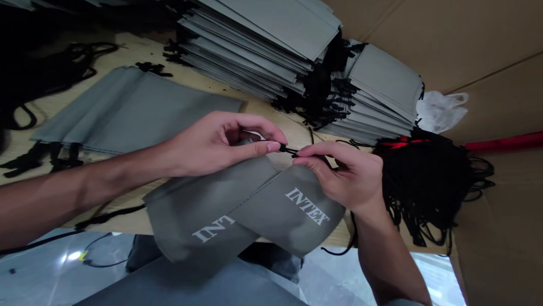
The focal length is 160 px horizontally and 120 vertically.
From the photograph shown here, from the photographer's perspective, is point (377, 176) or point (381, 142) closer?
point (377, 176)

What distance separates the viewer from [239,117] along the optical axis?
6.72 inches

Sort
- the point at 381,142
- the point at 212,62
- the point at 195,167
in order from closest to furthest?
1. the point at 195,167
2. the point at 212,62
3. the point at 381,142

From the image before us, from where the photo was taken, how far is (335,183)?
0.180 metres

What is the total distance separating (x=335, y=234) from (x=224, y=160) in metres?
0.267

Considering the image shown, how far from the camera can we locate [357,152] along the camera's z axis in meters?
0.157

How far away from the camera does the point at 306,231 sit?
24.7cm

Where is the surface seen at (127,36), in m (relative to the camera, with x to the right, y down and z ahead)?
(-0.256, -0.279, 0.296)

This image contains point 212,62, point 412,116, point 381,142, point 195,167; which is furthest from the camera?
point 381,142

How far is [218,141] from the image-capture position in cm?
16.4

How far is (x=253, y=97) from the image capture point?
32.4cm

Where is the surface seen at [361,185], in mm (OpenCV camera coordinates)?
(94, 45, 162)

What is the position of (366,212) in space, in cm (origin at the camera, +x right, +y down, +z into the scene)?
(11.3, 9.5, 18.8)

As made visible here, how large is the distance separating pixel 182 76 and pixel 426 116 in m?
0.630

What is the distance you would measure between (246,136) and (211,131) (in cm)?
5.9

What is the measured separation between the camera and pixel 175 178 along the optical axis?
0.750 feet

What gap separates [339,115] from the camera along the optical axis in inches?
11.46

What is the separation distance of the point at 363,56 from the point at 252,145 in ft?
1.169

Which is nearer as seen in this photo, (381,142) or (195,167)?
(195,167)

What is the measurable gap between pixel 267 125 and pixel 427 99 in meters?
0.489

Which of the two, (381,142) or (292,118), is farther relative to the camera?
(381,142)

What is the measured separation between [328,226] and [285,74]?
315 mm

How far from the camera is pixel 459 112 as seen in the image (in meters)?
0.380
